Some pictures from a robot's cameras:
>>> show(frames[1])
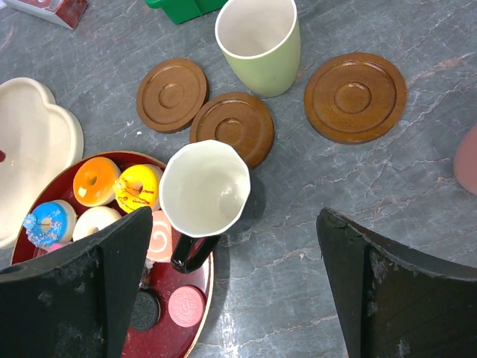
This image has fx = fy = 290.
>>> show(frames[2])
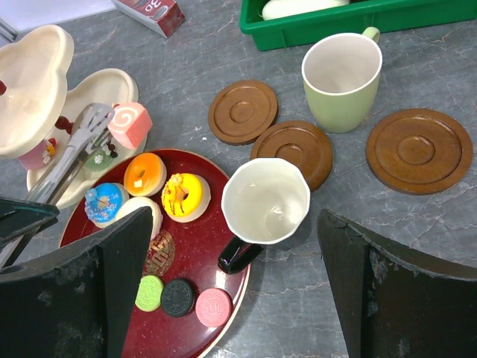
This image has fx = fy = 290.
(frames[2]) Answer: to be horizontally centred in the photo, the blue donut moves right.
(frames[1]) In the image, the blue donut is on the left.
